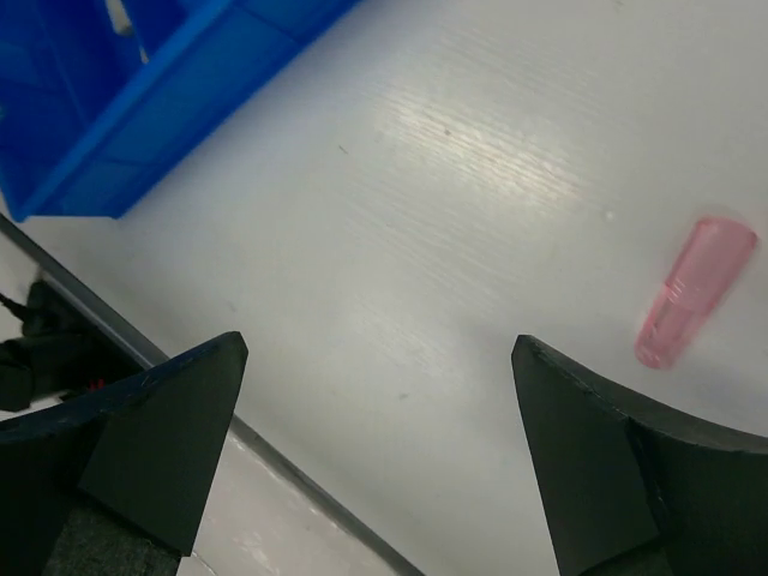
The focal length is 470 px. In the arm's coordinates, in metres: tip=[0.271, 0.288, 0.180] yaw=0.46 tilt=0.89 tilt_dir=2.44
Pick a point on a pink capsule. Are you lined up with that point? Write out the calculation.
Pink capsule: pixel (718, 249)
Spot straight below the gripper: (501, 298)
Offset right in the image ≈ 0.111 m
Offset up in the image ≈ 0.032 m
Image right, in the arm's axes = (cos(yaw), sin(yaw)) = (cos(0.46), sin(0.46)) = (0.896, 0.444)
Image up, in the arm's axes = (-sin(yaw), cos(yaw)) = (-0.444, 0.896)
Move = offset right * image right + offset up * image up = 0.111 * (0.896, 0.444) + 0.032 * (-0.444, 0.896) = (0.085, 0.078) m
Target = tip + move = (0.271, 0.288) + (0.085, 0.078) = (0.356, 0.366) m
Length of the move = sqrt(0.085^2 + 0.078^2) = 0.115 m
Lined up (within 0.02 m)? 0.115 >= 0.02, so no
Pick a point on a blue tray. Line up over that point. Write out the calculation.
Blue tray: pixel (97, 150)
Spot straight below the gripper: (501, 298)
Offset right in the image ≈ -0.268 m
Offset up in the image ≈ 0.099 m
Image right, in the arm's axes = (cos(yaw), sin(yaw)) = (cos(0.46), sin(0.46)) = (0.896, 0.444)
Image up, in the arm's axes = (-sin(yaw), cos(yaw)) = (-0.444, 0.896)
Move = offset right * image right + offset up * image up = -0.268 * (0.896, 0.444) + 0.099 * (-0.444, 0.896) = (-0.284, -0.030) m
Target = tip + move = (0.271, 0.288) + (-0.284, -0.030) = (-0.013, 0.258) m
Length of the move = sqrt((-0.284)^2 + (-0.030)^2) = 0.286 m
Lined up before the move (within 0.02 m)? 0.286 >= 0.02, so no
